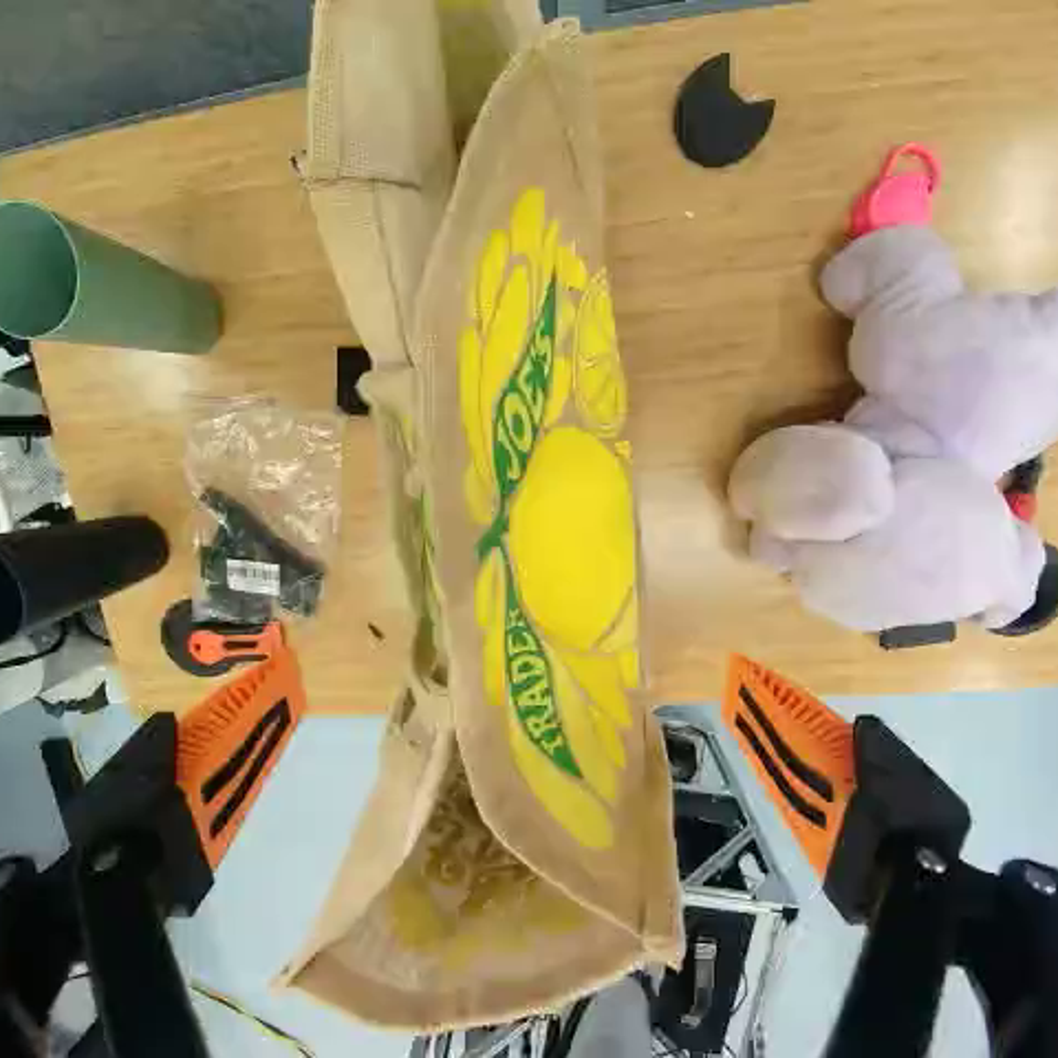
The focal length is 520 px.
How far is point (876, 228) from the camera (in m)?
0.411
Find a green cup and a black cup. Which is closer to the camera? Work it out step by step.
Green cup: pixel (54, 281), depth ≈ 40.0 cm
Black cup: pixel (111, 556), depth ≈ 49.5 cm
Comparison: 40.0 < 49.5
Answer: green cup
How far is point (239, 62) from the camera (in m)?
0.456
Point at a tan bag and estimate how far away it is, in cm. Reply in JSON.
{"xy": [470, 935], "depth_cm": 27.8}
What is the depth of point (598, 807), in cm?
30.1
